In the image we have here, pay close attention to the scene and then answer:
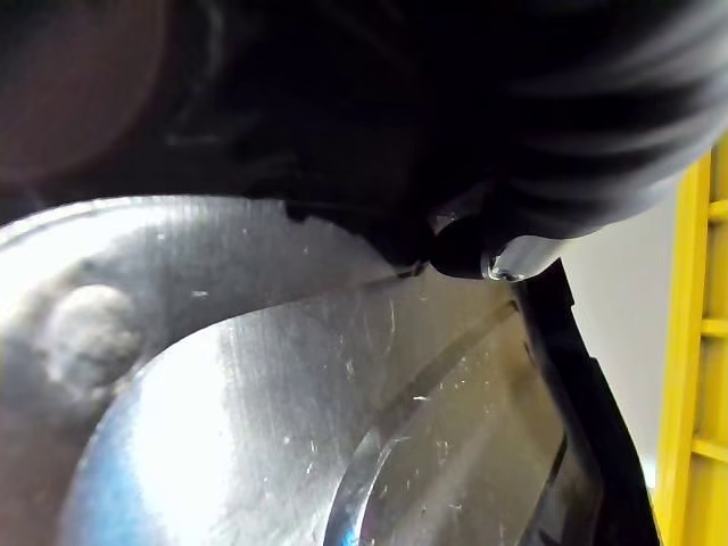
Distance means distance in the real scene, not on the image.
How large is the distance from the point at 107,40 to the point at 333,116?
0.048 meters

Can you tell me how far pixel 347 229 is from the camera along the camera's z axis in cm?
10.3

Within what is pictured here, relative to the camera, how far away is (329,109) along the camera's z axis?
0.296 feet

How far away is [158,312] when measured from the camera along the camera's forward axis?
0.251ft

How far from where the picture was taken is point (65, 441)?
0.219 ft

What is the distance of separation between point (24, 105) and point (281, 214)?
2.04 inches

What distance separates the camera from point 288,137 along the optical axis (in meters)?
0.086

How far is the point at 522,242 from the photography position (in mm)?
81

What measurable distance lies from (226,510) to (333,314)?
0.173 ft

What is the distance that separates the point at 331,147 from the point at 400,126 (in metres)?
0.019

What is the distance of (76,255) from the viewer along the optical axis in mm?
67

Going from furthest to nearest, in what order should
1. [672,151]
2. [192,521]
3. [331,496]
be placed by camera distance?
[331,496] > [192,521] > [672,151]

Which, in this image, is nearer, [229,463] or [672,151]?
[672,151]

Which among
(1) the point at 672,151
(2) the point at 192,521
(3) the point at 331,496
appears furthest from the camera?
(3) the point at 331,496

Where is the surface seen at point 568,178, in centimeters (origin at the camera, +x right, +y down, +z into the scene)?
(3.8, -2.1, 6.7)

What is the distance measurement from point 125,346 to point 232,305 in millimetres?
23

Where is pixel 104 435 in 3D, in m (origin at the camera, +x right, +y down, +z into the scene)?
(-0.055, 0.031, 0.071)

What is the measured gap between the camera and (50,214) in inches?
2.63

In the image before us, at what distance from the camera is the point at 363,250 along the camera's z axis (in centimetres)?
10.8

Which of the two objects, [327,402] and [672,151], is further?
[327,402]

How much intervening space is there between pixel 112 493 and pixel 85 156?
0.068 m

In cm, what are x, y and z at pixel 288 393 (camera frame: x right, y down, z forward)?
(-2.3, 3.0, 9.6)
